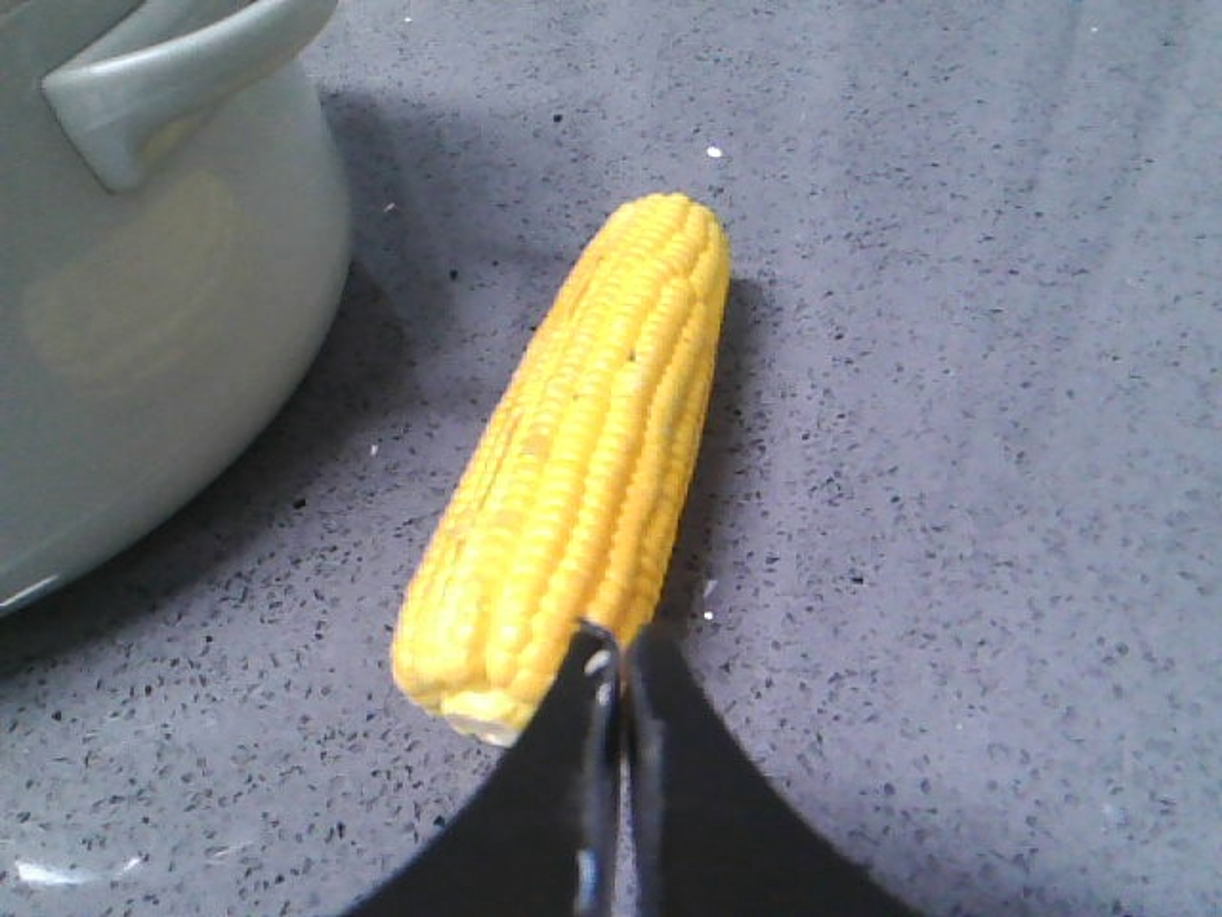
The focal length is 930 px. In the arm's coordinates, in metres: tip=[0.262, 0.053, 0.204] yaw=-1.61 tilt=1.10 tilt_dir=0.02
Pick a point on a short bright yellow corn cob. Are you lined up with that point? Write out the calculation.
Short bright yellow corn cob: at (583, 461)
Spot straight below the gripper: (678, 909)
Gap right in the image ~ -0.012 m
Gap up in the image ~ 0.075 m
Image right, in the arm's axes = (cos(yaw), sin(yaw)) = (cos(-1.61), sin(-1.61)) = (-0.039, -0.999)
Image up, in the arm's axes = (-sin(yaw), cos(yaw)) = (0.999, -0.039)
Move = gap right * image right + gap up * image up = -0.012 * (-0.039, -0.999) + 0.075 * (0.999, -0.039) = (0.075, 0.009) m
New position = tip + move = (0.262, 0.053) + (0.075, 0.009) = (0.337, 0.062) m
Length of the move = sqrt(0.075**2 + 0.009**2) = 0.076 m
Lined up (within 0.02 m)? 0.076 >= 0.02, so no
